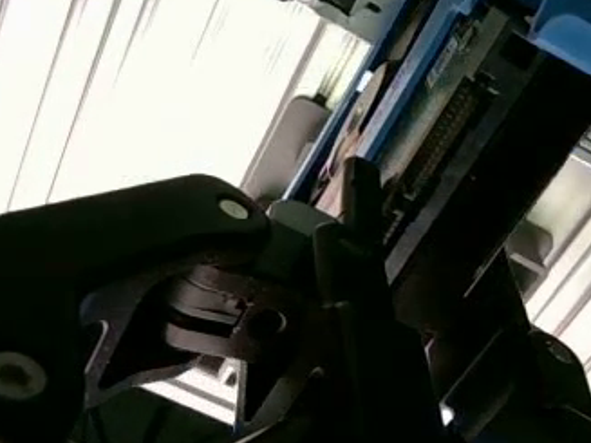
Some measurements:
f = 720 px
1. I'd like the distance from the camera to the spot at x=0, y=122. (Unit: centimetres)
50.9 cm
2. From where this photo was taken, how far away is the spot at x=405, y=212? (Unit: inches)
5.3 in
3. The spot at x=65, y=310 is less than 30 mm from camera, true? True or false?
false
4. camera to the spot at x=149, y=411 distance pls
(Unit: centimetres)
156.1 cm
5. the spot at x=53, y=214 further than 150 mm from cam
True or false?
false
